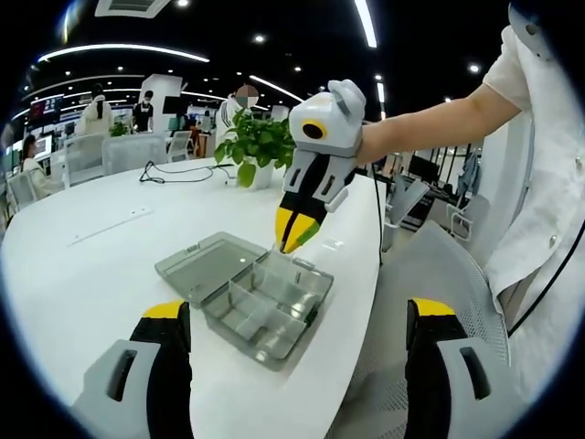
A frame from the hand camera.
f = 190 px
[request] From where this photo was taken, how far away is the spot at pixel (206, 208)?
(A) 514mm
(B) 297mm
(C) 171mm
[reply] (A) 514mm
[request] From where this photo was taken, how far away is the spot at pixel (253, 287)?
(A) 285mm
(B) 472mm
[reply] (A) 285mm
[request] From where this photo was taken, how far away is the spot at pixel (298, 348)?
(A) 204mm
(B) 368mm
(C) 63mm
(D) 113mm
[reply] (A) 204mm
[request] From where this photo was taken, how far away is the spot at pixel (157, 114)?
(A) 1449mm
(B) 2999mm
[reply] (B) 2999mm
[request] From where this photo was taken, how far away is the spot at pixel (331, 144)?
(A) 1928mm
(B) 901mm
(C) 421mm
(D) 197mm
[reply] (D) 197mm
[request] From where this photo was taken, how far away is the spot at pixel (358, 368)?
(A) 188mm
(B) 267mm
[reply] (A) 188mm
